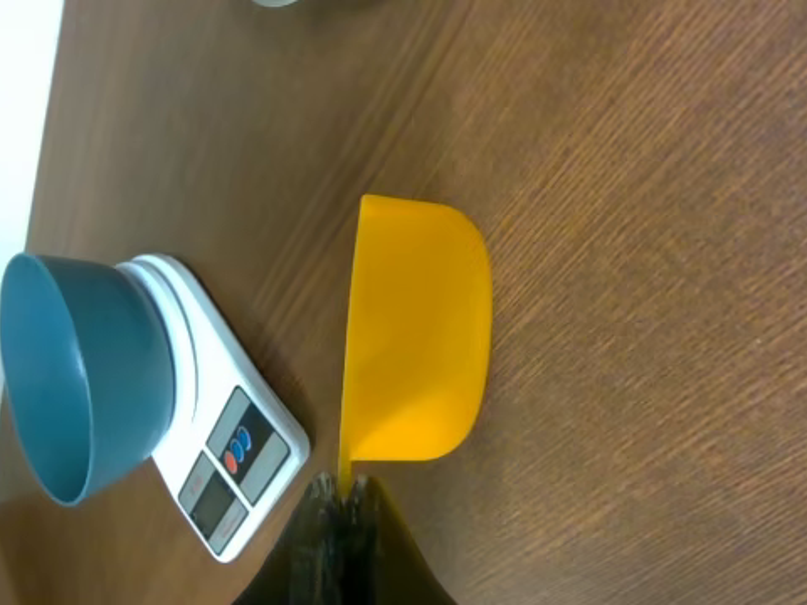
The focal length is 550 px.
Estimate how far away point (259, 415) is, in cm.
33.2
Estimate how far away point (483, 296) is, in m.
0.226
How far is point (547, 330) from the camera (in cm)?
22.1
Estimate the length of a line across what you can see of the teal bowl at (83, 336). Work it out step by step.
Real span ≈ 14.2 cm
Opposite edges: (68, 259), (108, 484)
Span in pixels = √((108 - 68)² + (484 - 259)²) = 229 px
